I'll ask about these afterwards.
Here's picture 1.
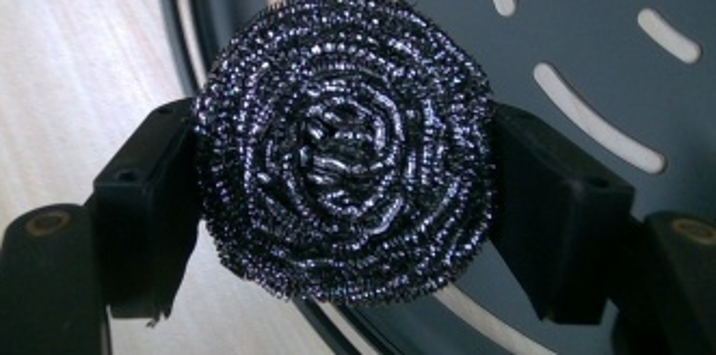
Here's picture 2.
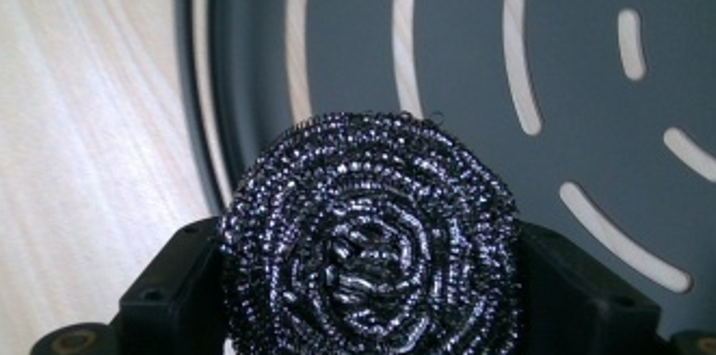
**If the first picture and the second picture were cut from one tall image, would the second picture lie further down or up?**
Up.

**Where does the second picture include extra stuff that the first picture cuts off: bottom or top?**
Top.

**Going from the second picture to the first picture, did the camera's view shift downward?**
Yes.

